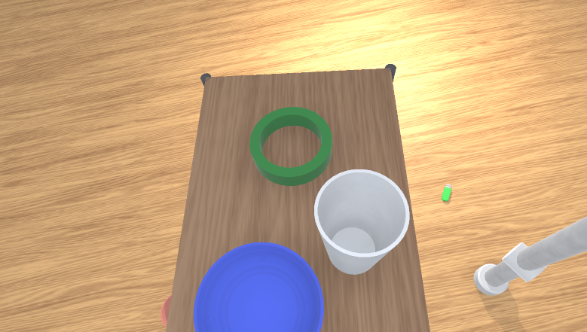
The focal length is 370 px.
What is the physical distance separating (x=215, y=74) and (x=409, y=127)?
0.693 metres

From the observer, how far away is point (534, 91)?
1186 millimetres

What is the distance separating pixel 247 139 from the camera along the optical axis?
485 millimetres

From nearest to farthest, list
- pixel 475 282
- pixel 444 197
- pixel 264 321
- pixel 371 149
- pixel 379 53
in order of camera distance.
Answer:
pixel 264 321 → pixel 371 149 → pixel 475 282 → pixel 444 197 → pixel 379 53

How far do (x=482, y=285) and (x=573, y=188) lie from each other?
1.336 feet

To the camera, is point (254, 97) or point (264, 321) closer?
point (264, 321)

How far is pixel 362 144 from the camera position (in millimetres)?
468

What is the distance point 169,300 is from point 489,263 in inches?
30.84

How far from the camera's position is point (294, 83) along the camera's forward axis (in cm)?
52.4

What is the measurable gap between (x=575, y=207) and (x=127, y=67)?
1498 mm

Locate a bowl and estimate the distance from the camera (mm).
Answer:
(259,300), 384 mm

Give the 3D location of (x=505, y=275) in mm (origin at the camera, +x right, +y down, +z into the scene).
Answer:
(457, 236, 807)

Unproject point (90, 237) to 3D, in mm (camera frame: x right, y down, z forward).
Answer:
(-585, 206, 1064)

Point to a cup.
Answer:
[360, 218]

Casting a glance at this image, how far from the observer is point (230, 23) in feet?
4.749

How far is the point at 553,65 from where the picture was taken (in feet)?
4.029

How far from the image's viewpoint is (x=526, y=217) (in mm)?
995

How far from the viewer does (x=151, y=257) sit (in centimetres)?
102.1

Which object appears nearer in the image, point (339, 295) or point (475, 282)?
point (339, 295)
